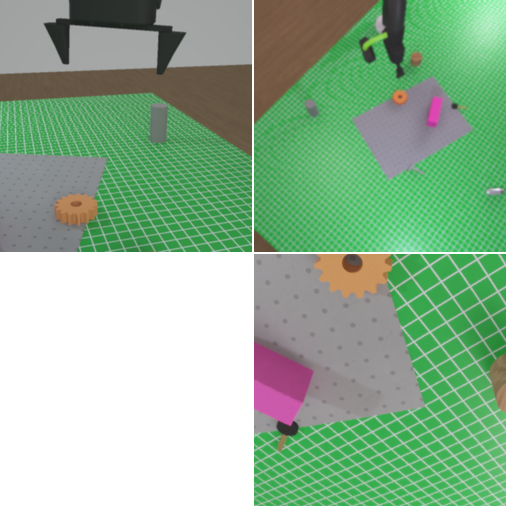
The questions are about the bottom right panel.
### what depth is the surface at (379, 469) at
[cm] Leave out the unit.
40.4

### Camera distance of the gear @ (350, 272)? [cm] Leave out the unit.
24.9

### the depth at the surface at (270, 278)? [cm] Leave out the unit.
27.1

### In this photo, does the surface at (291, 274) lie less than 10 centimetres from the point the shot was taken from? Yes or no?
no

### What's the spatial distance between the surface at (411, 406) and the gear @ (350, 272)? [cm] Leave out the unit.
14.2

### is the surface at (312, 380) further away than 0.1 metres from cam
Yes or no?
yes

